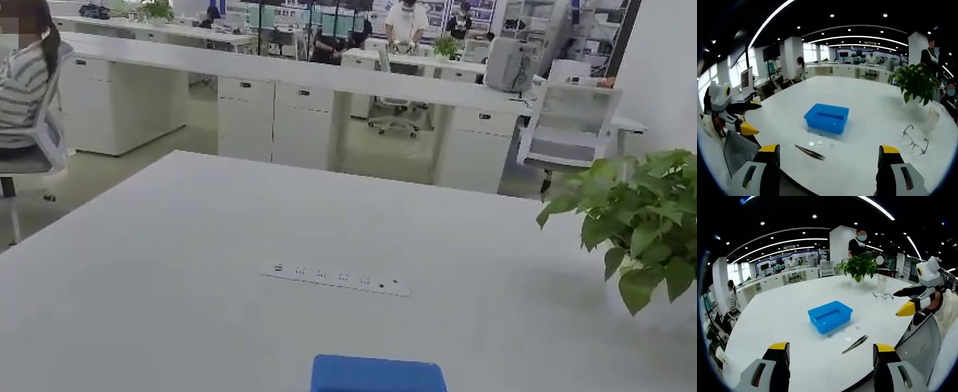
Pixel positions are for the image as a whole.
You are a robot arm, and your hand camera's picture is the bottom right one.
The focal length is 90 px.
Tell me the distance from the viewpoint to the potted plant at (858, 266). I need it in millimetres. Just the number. 621
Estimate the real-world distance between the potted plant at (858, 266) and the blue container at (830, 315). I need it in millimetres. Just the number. 452
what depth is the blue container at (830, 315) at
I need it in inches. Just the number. 17
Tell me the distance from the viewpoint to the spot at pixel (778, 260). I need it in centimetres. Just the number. 413
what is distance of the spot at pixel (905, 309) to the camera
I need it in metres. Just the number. 0.13
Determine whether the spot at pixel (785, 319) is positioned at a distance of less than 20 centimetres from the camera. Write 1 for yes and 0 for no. 0
